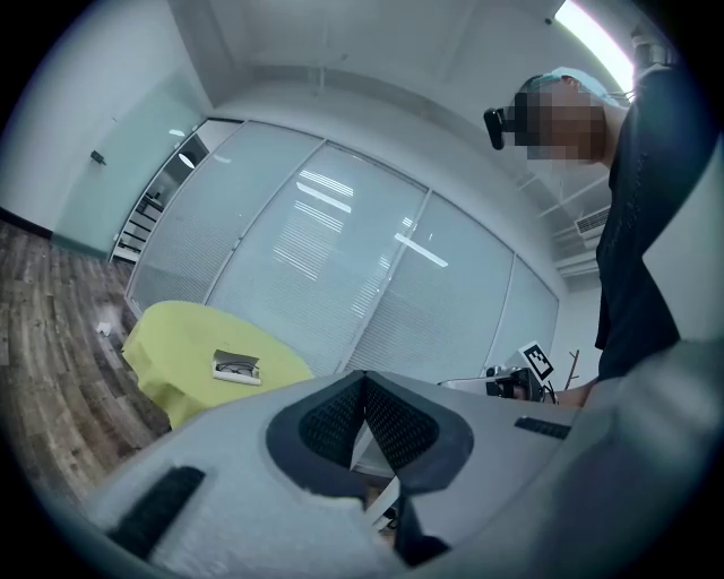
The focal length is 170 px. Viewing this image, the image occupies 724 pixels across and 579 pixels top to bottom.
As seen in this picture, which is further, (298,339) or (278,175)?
(278,175)

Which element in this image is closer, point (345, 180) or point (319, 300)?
point (319, 300)

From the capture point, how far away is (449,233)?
4.401 feet

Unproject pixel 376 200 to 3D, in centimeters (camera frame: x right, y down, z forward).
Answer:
(11.2, -70.6, 129.6)

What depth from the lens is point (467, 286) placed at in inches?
50.81

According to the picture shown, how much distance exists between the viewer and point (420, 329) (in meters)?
1.183

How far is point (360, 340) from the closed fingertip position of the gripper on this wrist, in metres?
1.054

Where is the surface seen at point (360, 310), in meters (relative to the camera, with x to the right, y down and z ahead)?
(-0.014, 0.157, 1.153)

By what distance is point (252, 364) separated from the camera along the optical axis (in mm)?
535

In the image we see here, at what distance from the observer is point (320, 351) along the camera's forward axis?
1078 mm

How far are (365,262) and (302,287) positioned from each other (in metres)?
0.474

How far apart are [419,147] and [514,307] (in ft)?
6.233

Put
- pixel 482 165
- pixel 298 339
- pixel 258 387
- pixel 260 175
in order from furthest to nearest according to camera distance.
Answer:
pixel 482 165
pixel 260 175
pixel 298 339
pixel 258 387

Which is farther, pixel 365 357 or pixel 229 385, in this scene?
pixel 365 357

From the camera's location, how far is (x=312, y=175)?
1.255 metres

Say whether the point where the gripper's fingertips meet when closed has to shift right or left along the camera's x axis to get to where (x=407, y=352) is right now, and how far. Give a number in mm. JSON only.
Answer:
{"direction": "right", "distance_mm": 315}

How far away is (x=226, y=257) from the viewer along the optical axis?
1056 millimetres

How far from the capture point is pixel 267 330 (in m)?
1.047

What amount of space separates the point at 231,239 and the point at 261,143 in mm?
1075

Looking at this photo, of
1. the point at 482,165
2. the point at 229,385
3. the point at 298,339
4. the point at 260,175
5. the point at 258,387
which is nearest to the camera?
the point at 229,385

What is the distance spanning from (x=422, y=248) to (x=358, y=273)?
552 millimetres

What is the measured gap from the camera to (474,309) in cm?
127.1

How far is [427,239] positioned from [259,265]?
128.7 centimetres

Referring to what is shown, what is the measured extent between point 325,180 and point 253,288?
40.28 inches

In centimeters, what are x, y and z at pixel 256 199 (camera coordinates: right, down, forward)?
(-85.0, -70.6, 115.1)

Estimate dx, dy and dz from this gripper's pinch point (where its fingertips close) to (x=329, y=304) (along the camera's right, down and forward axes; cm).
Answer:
(-22.7, 6.3, 102.1)

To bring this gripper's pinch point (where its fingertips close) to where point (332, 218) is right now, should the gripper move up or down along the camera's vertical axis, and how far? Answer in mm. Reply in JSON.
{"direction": "up", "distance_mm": 571}
